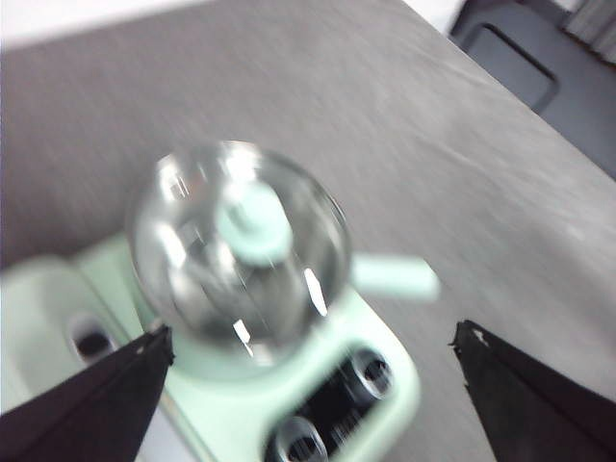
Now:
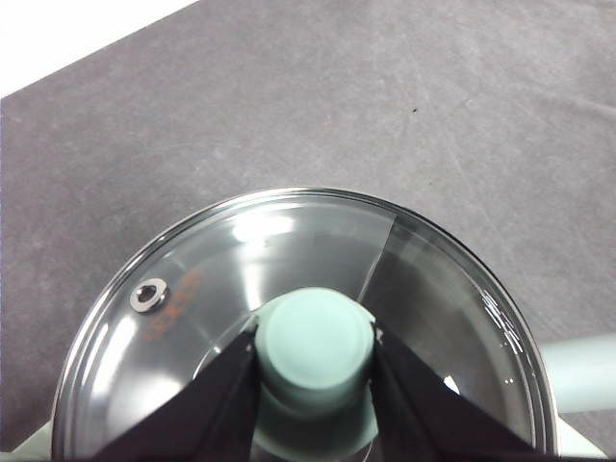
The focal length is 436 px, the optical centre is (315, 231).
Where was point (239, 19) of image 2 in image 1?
[220, 28]
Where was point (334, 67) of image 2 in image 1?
[285, 83]
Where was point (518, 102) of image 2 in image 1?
[403, 138]
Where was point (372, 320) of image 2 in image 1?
[284, 209]
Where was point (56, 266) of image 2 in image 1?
[67, 177]
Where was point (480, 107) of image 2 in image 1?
[378, 135]
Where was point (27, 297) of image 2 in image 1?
[44, 194]
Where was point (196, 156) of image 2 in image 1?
[177, 123]
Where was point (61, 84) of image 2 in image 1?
[75, 44]
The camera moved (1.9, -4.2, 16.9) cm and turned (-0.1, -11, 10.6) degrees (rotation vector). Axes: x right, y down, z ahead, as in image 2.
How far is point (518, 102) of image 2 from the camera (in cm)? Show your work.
Match in image 1: (403, 138)
Lens distortion: small
Corrected for the turn = (403, 138) rotated by (0.1, 11, -10.6) degrees = (474, 109)
Parallax in x = 474 - 518 = -44 px
Pixels from centre = 474 - 315 = 159 px
Depth = (focal length * move right - pixels from centre * move ahead) / parallax = (436 * 1.9 - 159 * 16.9) / (-44) = (828.4 - 2687.1) / (-44) = -1858.7 / (-44) = 42.2 cm
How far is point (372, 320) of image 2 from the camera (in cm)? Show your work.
Match in image 1: (284, 209)
Lens distortion: small
Corrected for the turn = (284, 209) rotated by (0.1, 11, -10.6) degrees = (364, 206)
Parallax in y = 206 - 320 = -114 px
Pixels from centre = 206 - 231 = -25 px
Depth = (focal length * move down - pixels from centre * move ahead) / parallax = (436 * (-4.2) - (-25) * 16.9) / (-114) = (-1831.2 - (-422.5)) / (-114) = -1408.7 / (-114) = 12.4 cm
